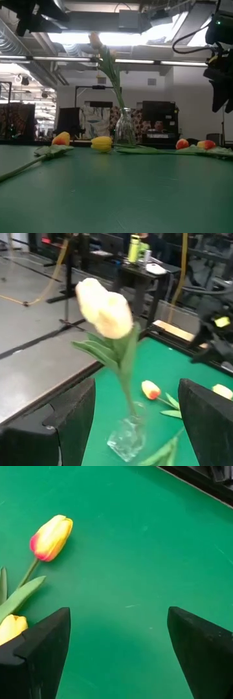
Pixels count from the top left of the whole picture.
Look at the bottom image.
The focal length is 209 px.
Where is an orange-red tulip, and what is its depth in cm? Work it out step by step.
Location: (51, 536)
Edge pixels: (35, 555), (69, 518)
Apparent size = √((69 - 35)² + (555 - 518)²) = 50 px
Real size ≈ 5.0 cm
Depth = focal length × real size / apparent size = 209 × 5.0 / 50 = 20.9 cm
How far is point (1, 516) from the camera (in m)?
0.240
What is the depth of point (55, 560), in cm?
22.8
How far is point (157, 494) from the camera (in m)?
0.250
